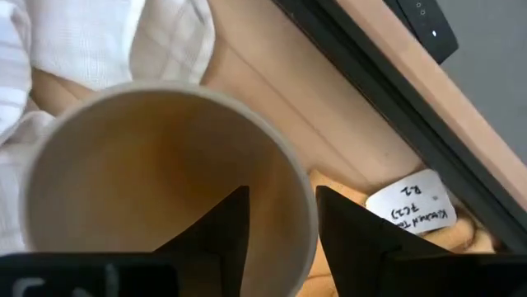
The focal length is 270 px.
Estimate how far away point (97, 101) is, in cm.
6.8
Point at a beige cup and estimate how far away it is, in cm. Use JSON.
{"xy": [165, 190], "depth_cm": 14.7}
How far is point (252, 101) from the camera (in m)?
0.173
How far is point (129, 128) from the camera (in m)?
0.096
